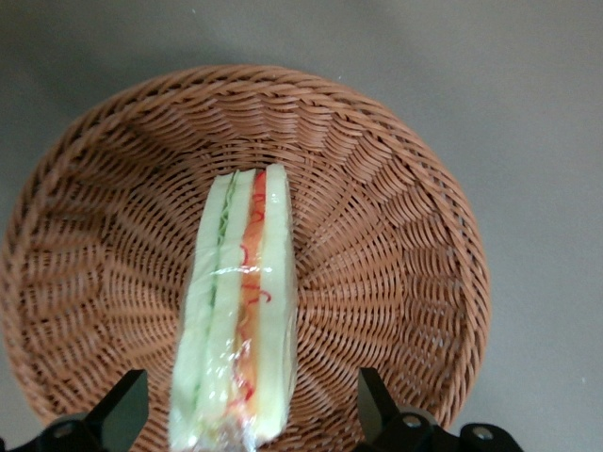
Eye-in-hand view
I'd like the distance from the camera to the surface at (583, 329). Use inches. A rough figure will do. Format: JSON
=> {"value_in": 11}
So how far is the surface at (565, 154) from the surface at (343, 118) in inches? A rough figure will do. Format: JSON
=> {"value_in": 7}
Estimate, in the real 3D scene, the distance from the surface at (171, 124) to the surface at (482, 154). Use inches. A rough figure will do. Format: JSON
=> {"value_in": 8}
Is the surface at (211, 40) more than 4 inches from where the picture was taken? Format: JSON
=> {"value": true}
